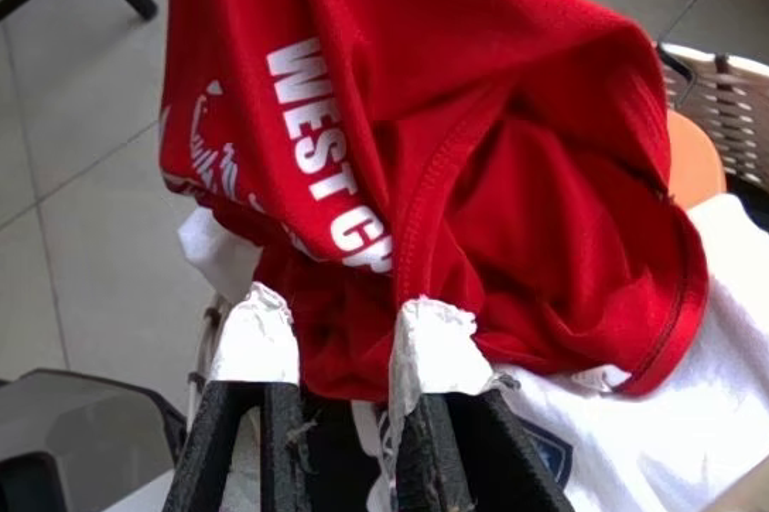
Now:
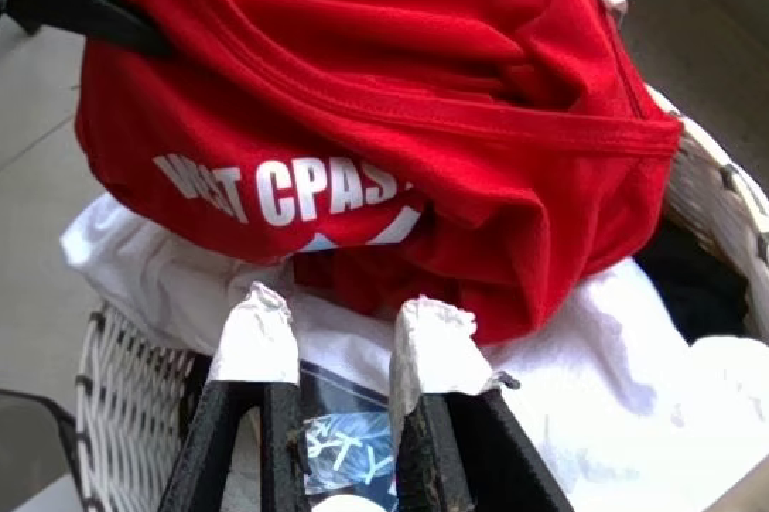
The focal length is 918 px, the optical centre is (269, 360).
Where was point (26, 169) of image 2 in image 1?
[135, 155]
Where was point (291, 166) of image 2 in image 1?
moved
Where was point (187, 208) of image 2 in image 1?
moved
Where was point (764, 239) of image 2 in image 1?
out of view
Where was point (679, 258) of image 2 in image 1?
out of view
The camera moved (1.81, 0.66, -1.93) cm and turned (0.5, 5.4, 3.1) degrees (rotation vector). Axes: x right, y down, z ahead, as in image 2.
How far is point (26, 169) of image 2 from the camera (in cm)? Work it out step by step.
Same point in image 1: (135, 155)
Lens distortion: small
With the camera's turn undone = (135, 155) rotated by (-0.5, -5.4, -3.1) degrees = (35, 170)
Disparity in x = 35 - 26 = 9 px, too small to triangulate
Depth ~ 119.1 cm
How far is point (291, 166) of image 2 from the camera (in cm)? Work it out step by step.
Same point in image 1: it moved, so can't triangulate
Depth ~ 35.1 cm
